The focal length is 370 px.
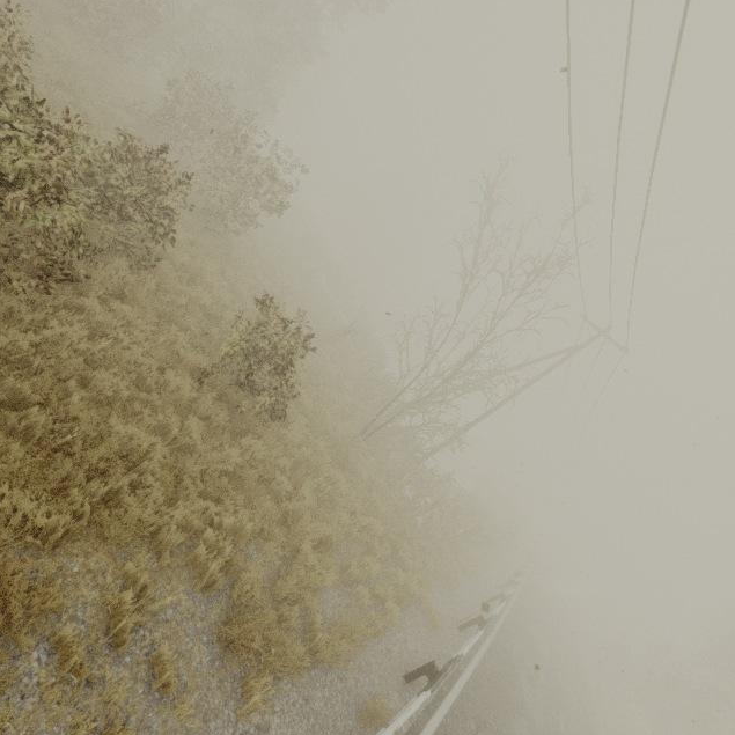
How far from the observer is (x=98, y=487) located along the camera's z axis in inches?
177

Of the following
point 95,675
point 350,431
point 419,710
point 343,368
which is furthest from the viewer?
point 343,368

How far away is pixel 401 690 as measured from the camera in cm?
735

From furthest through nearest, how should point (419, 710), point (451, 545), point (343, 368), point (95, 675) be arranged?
point (343, 368)
point (451, 545)
point (419, 710)
point (95, 675)

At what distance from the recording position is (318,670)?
5.87 m

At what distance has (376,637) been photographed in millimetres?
7628

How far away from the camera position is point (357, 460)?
38.1 feet

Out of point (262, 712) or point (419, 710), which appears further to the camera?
point (419, 710)

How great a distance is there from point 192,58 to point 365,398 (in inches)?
792

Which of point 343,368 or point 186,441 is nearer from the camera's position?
point 186,441

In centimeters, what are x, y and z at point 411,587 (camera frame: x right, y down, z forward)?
(119, 596, 1005)

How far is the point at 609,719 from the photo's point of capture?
2480 cm

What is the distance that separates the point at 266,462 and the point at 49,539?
413 cm

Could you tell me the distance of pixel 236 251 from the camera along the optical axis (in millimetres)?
15182

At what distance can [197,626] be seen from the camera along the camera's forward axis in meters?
4.62

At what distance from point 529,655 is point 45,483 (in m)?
19.8

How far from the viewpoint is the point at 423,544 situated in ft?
42.2

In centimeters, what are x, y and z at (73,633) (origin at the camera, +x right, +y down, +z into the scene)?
(-269, 243, 338)

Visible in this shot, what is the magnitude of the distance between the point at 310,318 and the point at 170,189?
1065cm

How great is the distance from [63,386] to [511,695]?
14.8 m

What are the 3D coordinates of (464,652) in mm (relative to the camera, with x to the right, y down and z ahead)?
(2333, 6843, 8925)

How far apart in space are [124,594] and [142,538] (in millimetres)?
964
